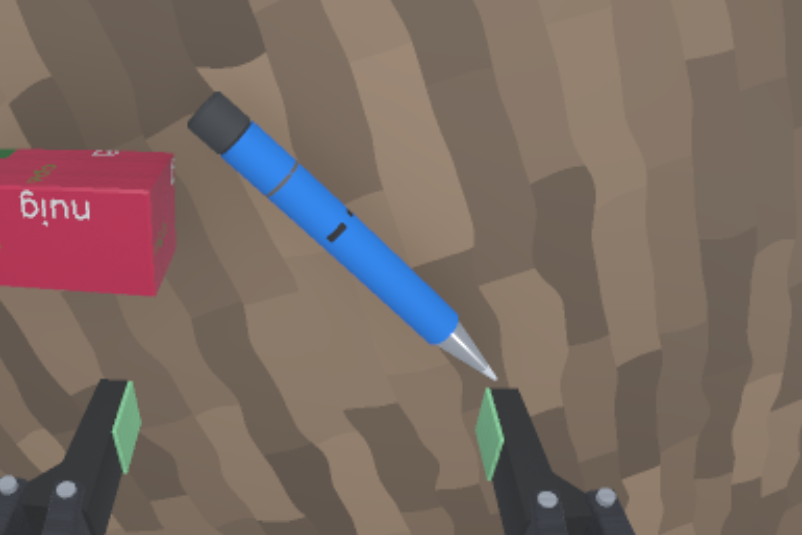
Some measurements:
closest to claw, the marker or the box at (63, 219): the marker
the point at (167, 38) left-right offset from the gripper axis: 3.8 centimeters left
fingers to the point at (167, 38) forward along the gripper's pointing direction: 4.8 centimeters
